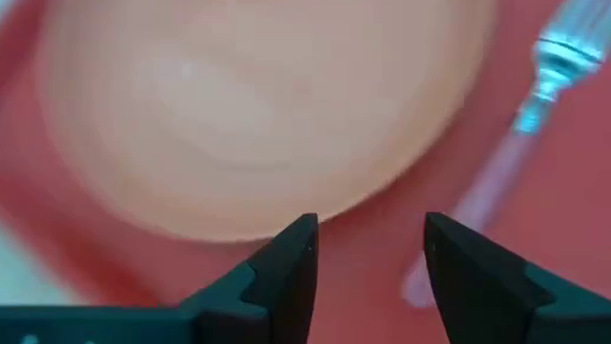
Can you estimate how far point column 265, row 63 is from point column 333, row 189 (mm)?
83 mm
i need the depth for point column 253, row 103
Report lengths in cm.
21.1 cm
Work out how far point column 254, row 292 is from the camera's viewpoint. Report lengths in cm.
6.3 cm
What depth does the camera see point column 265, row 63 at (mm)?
214 mm
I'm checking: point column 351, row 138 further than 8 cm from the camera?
Yes
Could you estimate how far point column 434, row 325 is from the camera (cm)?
17.3 cm
